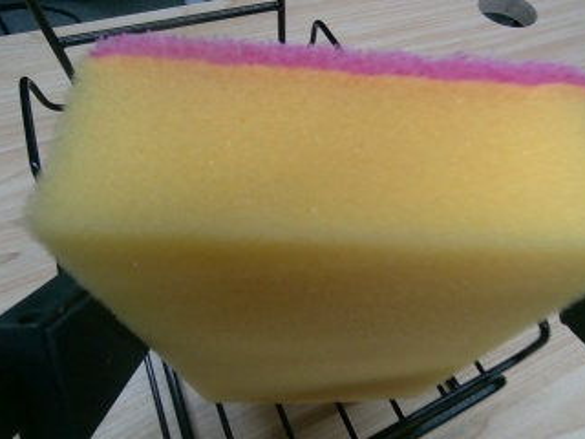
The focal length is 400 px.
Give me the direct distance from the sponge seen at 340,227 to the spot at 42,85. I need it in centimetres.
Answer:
Approximately 28.3 centimetres.
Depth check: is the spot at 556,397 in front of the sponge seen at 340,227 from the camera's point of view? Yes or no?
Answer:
no
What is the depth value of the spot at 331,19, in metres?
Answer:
It's about 0.304 metres away.
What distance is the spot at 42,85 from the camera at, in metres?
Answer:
It's roughly 0.260 metres from the lens.
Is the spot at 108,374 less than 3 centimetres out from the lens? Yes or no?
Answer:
no
